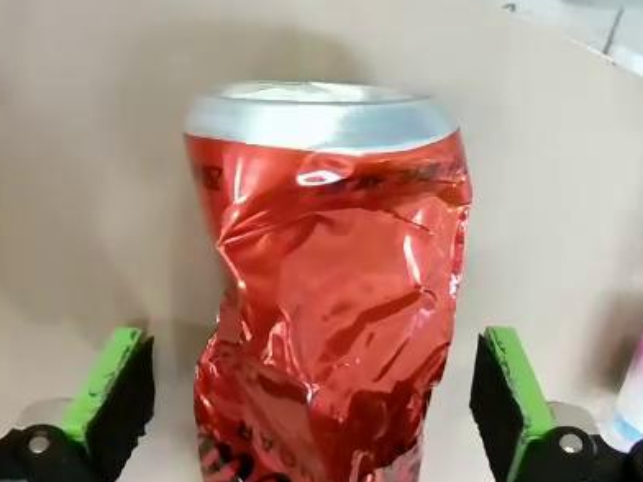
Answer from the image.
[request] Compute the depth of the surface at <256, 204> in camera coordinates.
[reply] 114 mm
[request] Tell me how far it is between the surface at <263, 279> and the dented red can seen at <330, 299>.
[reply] 14 mm
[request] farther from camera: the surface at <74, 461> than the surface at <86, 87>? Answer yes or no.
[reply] no
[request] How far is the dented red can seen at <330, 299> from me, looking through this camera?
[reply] 116 mm
